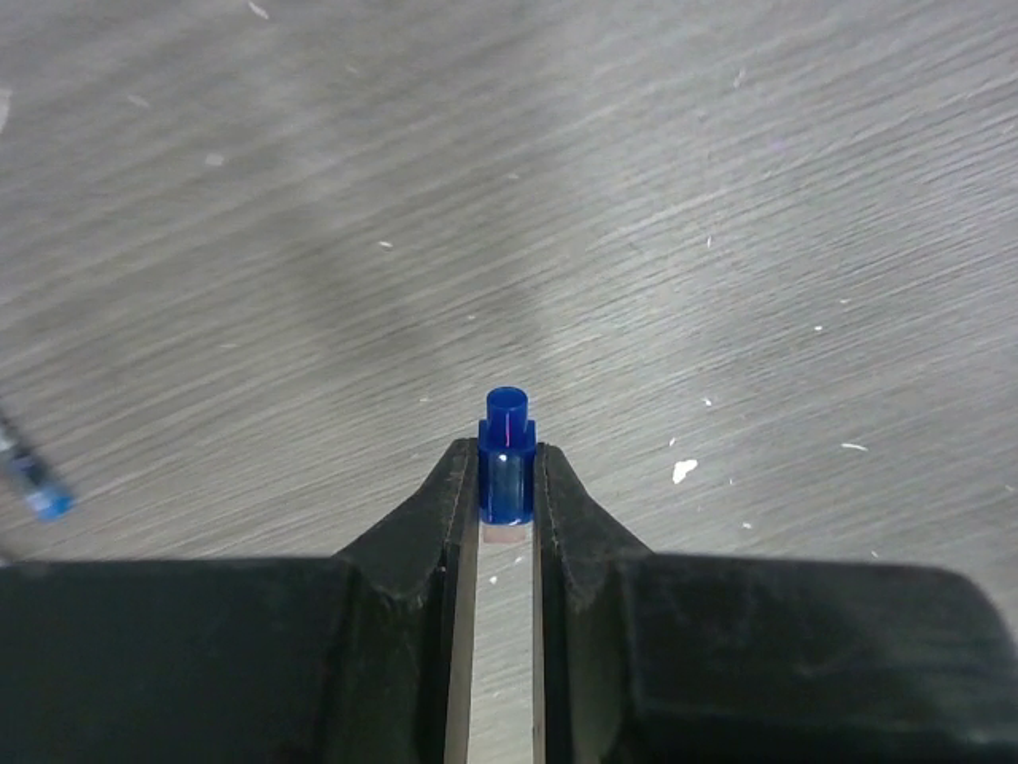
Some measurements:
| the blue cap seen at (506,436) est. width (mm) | 12 |
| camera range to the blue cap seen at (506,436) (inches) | 5.4 |
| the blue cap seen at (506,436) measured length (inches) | 1.2 |
